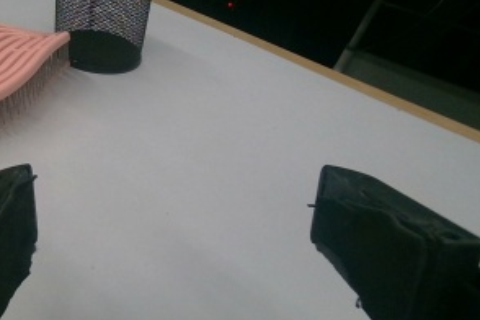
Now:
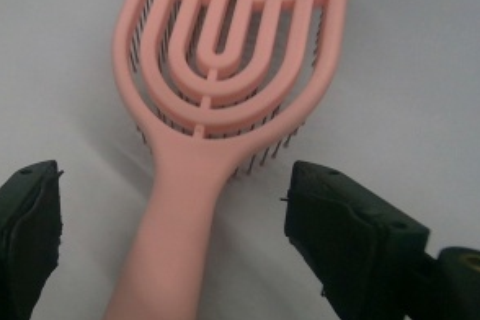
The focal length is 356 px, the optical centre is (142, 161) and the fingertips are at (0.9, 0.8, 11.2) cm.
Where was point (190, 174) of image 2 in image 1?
out of view
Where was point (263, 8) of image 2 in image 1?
[13, 53]
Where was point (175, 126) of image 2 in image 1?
out of view
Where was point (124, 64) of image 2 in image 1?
out of view
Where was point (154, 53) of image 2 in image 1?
out of view
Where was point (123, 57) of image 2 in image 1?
out of view
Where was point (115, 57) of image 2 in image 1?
out of view
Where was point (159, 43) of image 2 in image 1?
out of view
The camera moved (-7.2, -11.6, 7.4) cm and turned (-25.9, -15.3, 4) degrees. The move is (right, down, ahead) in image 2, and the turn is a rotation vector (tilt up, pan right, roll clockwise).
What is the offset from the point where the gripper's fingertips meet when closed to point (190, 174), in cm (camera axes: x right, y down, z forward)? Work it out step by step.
In image 1: out of view, so can't triangulate
Estimated depth: about 10.7 cm
Right of the camera = (x - centre x) * depth / focal length = (190 - 142) * 10.7 / 356 = 1.4 cm
Down from the camera = (y - centre y) * depth / focal length = (174 - 161) * 10.7 / 356 = 0.4 cm
From the fingertips = (right, down, depth) - fingertips = (1.4, 0.4, 10.7) - (0.9, 0.8, 11.2) = (0.5, -0.4, -0.5) cm
Between the fingers? yes
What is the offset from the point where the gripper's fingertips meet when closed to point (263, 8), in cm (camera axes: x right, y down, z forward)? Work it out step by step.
In image 1: (13, 53)
Lens distortion: small
Corrected for the turn = (13, 53) rotated by (25.9, 15.3, -4) degrees = (79, -142)
Disparity in x = 79 - 263 = -184 px
Pixels from centre = 79 - 142 = -63 px
Depth = (focal length * move right - pixels from centre * move ahead) / disparity = (356 * (-7.2) - (-63) * 7.4) / (-184) = (-2563.2 - (-466.2)) / (-184) = -2097 / (-184) = 11.4 cm
Right of the camera = (x - centre x) * depth / focal length = (263 - 142) * 11.4 / 356 = 3.9 cm
Down from the camera = (y - centre y) * depth / focal length = (8 - 161) * 11.4 / 356 = -4.9 cm
From the fingertips = (right, down, depth) - fingertips = (3.9, -4.9, 11.4) - (0.9, 0.8, 11.2) = (3.0, -5.7, 0.2) cm
Between the fingers? no
